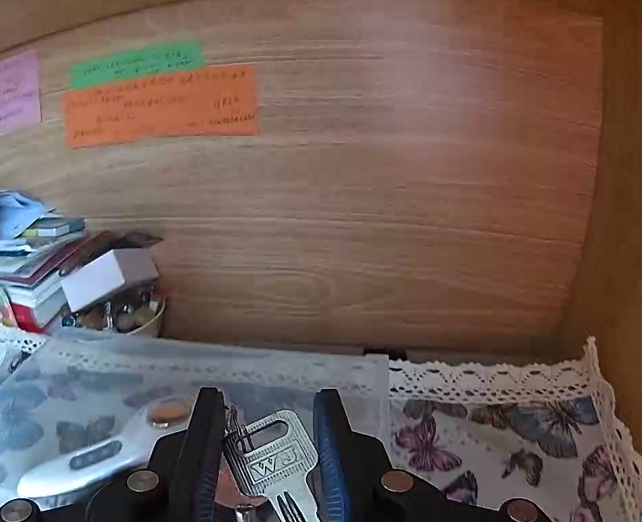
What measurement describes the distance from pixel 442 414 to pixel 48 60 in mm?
501

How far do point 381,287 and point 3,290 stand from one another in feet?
1.20

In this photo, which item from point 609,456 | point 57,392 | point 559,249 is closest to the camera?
point 609,456

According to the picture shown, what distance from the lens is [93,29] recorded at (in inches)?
12.40

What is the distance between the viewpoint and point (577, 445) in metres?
0.27

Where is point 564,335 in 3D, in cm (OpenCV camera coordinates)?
(25.7, 6.9, 37.8)

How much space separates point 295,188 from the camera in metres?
0.37

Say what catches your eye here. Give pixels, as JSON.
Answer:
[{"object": "clear plastic box", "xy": [114, 395]}]

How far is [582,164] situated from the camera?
326 mm

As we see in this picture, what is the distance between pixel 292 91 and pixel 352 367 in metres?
0.24

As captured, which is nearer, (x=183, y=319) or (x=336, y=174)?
(x=336, y=174)

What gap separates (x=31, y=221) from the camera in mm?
362

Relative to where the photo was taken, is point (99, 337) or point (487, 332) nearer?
point (99, 337)

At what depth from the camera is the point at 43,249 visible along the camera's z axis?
31.8cm

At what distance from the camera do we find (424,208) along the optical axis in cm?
36.7

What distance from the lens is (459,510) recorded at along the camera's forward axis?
0.235 ft

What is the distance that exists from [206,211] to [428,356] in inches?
9.82

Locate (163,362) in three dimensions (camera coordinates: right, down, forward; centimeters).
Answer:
(-13.7, 8.8, 34.1)
